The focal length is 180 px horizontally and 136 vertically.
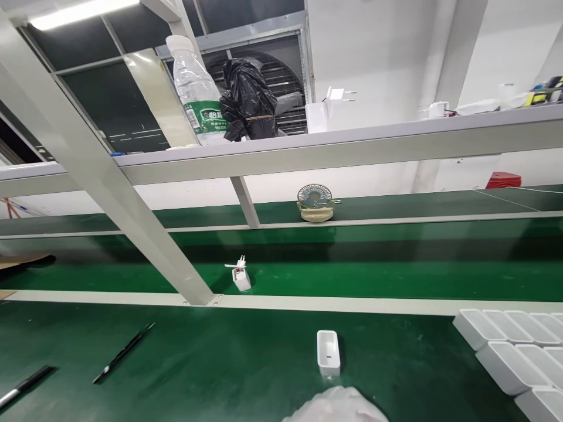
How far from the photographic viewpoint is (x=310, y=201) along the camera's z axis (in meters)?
0.826

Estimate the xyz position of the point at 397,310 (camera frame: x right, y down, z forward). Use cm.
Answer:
(24.4, 27.7, 36.8)

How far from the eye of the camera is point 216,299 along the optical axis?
48.5 centimetres

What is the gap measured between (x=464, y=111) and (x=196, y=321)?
0.741 meters

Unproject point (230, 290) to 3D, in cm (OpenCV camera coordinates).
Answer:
(-14.0, 29.2, 51.5)

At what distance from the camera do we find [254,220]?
0.847m

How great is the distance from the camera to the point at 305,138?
225 millimetres

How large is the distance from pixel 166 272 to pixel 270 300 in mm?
254

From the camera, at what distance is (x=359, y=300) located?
1.353ft

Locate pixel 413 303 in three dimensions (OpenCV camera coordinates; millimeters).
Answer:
(291, 269, 381)

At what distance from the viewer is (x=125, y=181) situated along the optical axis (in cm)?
31.2

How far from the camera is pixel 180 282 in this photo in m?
0.421

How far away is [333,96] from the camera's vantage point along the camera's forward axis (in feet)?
0.862

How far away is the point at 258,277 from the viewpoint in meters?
0.544
